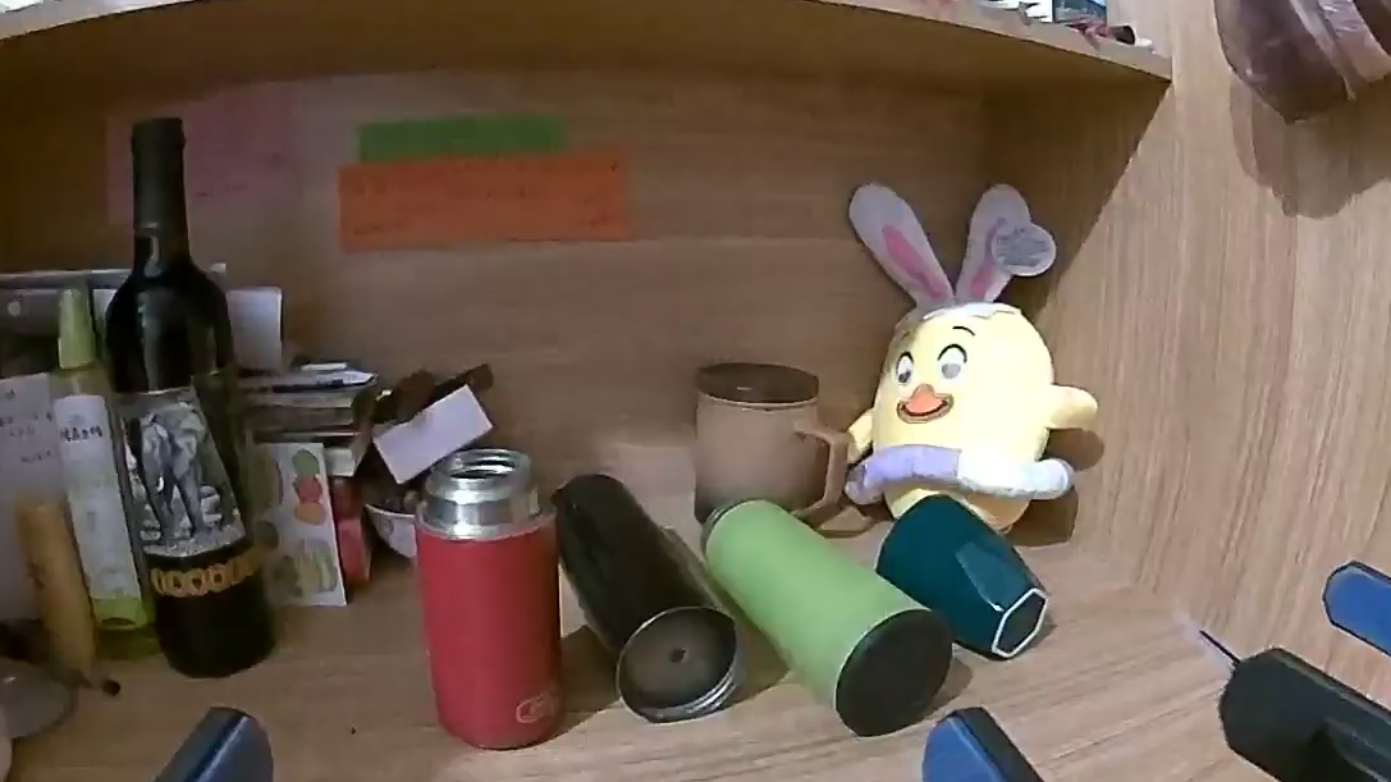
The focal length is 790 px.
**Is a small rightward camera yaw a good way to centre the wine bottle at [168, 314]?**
No.

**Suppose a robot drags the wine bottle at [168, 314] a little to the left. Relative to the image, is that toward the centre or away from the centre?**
Away from the centre.

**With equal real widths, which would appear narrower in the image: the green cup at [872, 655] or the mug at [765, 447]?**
The mug.

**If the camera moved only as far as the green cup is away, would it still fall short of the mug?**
Yes.

